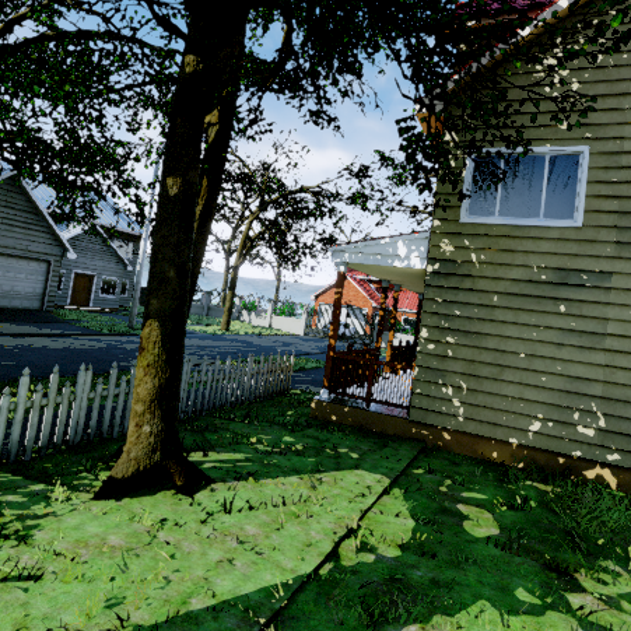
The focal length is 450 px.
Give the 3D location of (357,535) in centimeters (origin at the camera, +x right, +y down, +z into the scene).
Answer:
(44, 215, 461)

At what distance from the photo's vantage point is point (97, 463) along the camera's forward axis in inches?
229

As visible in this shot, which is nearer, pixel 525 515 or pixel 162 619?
pixel 162 619

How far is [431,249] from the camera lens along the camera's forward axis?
323 inches

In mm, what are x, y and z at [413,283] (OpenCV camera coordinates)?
(2704, -911, 11984)

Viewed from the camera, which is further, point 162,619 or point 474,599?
point 474,599

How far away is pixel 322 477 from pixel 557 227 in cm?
555

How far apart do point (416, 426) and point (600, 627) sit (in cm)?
468

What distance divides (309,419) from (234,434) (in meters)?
1.94

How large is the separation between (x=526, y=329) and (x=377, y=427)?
3248mm

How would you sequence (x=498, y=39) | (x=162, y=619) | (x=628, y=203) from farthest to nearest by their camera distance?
(x=628, y=203) → (x=498, y=39) → (x=162, y=619)

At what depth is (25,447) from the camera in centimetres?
576

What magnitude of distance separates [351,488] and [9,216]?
2130cm

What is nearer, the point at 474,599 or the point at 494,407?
the point at 474,599

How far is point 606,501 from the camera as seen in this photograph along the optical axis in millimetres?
6159

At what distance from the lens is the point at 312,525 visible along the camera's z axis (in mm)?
4694

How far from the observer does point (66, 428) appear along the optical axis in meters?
7.13

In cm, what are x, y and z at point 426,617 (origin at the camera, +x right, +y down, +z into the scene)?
(85, 226, 353)

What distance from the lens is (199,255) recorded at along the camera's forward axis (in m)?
11.8

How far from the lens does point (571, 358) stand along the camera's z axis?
717 cm

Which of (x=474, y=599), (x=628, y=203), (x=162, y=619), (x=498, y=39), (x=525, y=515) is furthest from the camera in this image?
(x=628, y=203)

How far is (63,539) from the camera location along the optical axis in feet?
13.3

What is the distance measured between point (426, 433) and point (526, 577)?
397 cm
